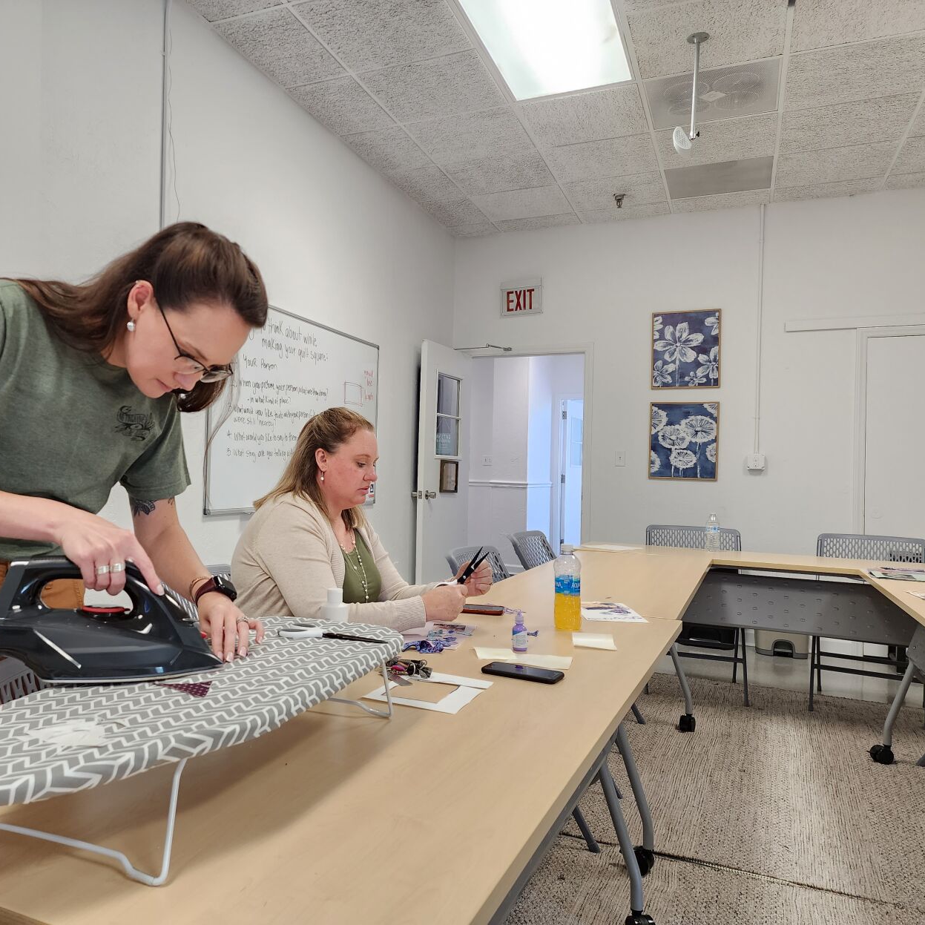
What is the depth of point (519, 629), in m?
1.729
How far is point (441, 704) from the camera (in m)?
1.319
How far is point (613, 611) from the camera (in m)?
2.238
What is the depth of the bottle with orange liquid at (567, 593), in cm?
198.6
